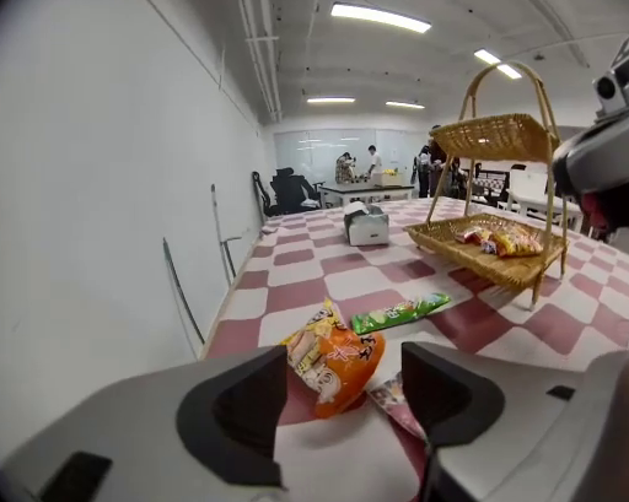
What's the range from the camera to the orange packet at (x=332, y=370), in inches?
Estimated at 4.0in.

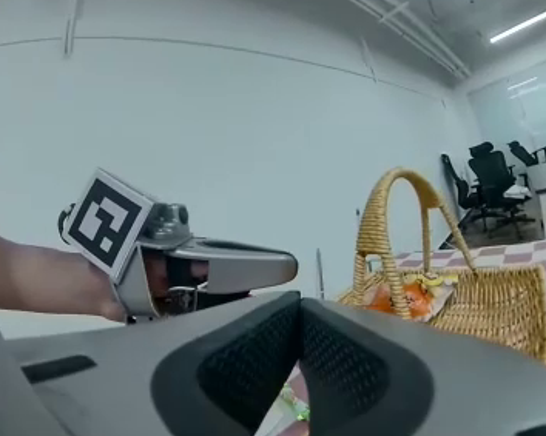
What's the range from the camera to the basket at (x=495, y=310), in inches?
Estimated at 6.4in.

